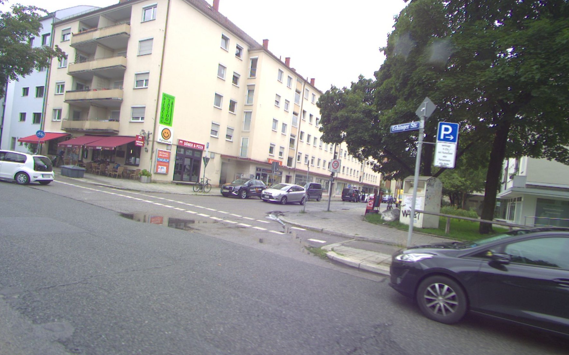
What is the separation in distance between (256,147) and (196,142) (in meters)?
6.89

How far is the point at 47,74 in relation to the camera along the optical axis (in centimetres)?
3624

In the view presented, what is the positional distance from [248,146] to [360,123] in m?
19.1

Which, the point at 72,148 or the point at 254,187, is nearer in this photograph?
the point at 254,187

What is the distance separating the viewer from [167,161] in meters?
26.5

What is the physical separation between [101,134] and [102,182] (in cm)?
1030

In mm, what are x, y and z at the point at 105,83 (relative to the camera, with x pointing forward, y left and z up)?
(31545, 17253, 8723)

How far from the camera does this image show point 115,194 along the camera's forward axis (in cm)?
1544

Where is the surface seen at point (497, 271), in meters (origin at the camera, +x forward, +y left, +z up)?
(3.88, -2.67, -1.13)

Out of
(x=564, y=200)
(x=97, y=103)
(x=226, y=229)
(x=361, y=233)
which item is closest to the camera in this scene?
(x=226, y=229)

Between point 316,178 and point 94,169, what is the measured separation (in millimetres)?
28946

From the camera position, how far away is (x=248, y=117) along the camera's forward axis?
3407 cm

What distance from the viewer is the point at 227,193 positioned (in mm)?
22702

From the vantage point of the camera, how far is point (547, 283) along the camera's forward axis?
367cm

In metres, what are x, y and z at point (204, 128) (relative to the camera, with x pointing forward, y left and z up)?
(29.77, 7.32, 4.38)

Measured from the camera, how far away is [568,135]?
14.7 metres

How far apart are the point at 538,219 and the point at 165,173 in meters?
28.2

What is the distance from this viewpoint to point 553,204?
21.3 meters

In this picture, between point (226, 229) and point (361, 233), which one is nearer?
point (226, 229)

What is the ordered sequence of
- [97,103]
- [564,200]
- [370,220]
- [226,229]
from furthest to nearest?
[97,103] > [564,200] > [370,220] > [226,229]

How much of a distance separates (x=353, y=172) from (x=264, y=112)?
32351mm

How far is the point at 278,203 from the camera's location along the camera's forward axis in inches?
864

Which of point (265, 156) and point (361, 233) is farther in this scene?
point (265, 156)
